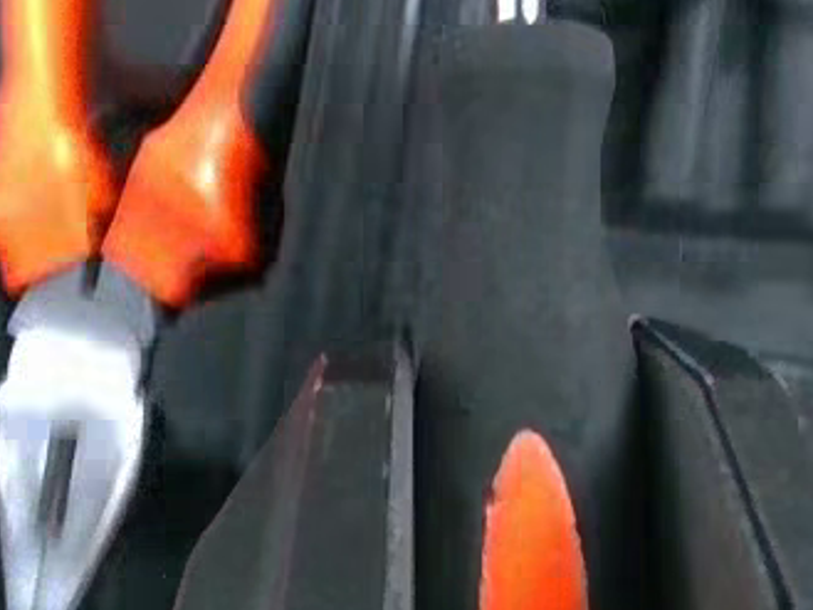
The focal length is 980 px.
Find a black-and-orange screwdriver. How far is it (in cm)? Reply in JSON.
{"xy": [522, 527], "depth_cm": 7.5}
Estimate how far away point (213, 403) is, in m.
0.139
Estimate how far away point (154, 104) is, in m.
0.155
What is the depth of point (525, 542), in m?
0.075
